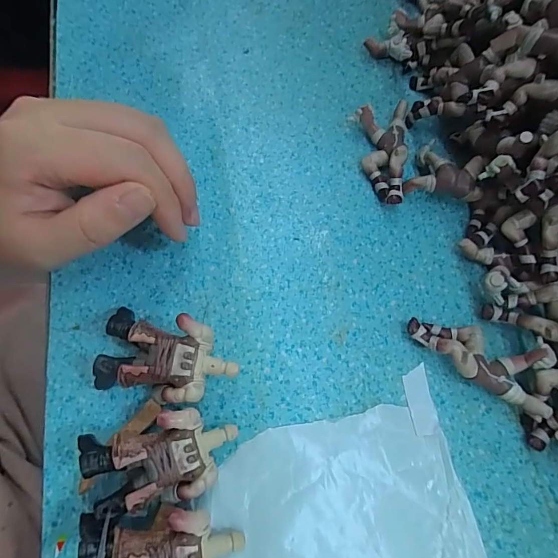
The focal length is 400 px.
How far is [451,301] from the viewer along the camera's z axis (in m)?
0.20

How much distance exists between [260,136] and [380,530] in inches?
8.21

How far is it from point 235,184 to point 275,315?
0.08 m

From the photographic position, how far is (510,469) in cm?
17.8

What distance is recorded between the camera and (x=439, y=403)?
18.8cm

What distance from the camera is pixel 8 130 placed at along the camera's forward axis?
0.15m

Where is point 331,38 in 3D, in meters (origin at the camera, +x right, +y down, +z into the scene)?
(0.035, -0.158, 0.265)

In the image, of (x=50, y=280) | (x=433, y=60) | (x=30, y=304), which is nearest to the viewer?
(x=50, y=280)

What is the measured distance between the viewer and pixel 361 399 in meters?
0.19

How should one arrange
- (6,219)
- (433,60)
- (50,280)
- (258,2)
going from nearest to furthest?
(6,219), (50,280), (433,60), (258,2)

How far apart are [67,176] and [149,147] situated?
0.03 meters

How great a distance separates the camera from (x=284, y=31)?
0.27m

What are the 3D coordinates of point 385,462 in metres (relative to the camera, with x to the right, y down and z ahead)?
(0.047, 0.080, 0.176)

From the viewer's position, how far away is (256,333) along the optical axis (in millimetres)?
196

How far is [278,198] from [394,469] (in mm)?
146

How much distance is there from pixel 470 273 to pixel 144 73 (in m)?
0.22

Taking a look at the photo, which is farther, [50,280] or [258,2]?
[258,2]

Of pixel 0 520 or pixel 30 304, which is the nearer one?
pixel 0 520

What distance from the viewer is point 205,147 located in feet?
0.77

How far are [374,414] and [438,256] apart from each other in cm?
8.9

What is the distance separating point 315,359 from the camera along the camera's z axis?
194mm

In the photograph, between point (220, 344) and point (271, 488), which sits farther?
point (220, 344)

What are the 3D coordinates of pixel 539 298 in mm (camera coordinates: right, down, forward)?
(120, 9, 186)
